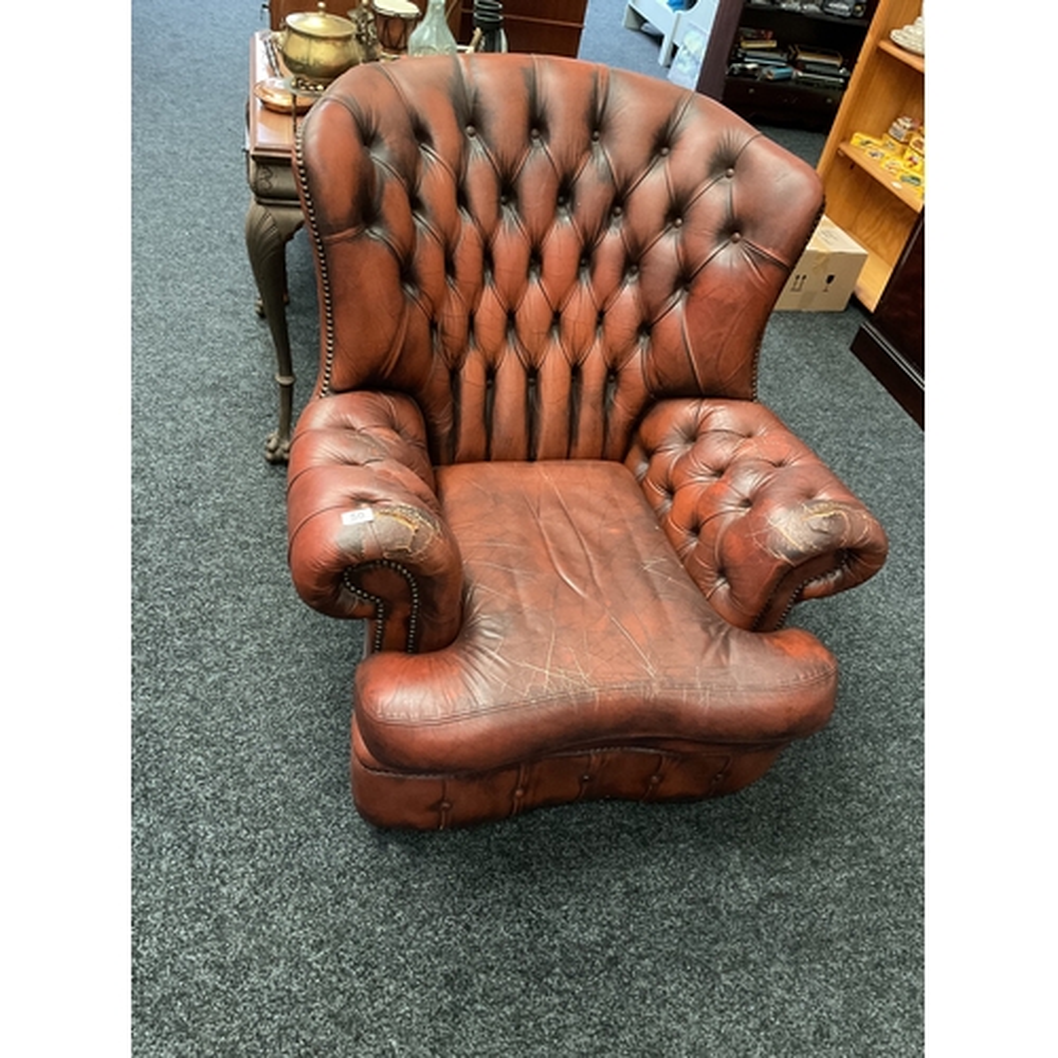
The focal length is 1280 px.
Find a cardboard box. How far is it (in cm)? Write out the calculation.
Pixel: (824, 271)
Endpoints: (798, 312), (847, 235)
Apparent span = sqrt((847 - 798)**2 + (312 - 235)**2) = 91 px
True span ~ 24.2 cm
Distance from the camera = focal length * true span / apparent span = 1280 * 24.2 / 91 = 340.4 cm
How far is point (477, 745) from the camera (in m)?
1.746
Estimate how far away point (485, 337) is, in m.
2.078
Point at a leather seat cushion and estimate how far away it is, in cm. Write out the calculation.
Pixel: (578, 635)
Endpoints: (371, 657), (832, 661)
Apparent span = sqrt((832 - 371)**2 + (661 - 657)**2) = 461 px
True span ~ 66.7 cm
Distance from the camera = focal length * true span / apparent span = 1280 * 66.7 / 461 = 185.2 cm
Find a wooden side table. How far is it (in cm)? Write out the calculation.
Pixel: (271, 225)
Endpoints: (263, 30), (284, 462)
Apparent span = sqrt((284 - 263)**2 + (462 - 30)**2) = 433 px
True span ~ 75.5 cm
Distance from the camera = focal length * true span / apparent span = 1280 * 75.5 / 433 = 223.2 cm
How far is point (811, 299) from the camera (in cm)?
346.5
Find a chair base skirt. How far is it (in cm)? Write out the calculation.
Pixel: (551, 781)
Endpoints: (356, 798), (771, 764)
Apparent span = sqrt((771 - 356)**2 + (798 - 764)**2) = 416 px
True span ~ 62.4 cm
Distance from the camera = focal length * true span / apparent span = 1280 * 62.4 / 416 = 192.0 cm
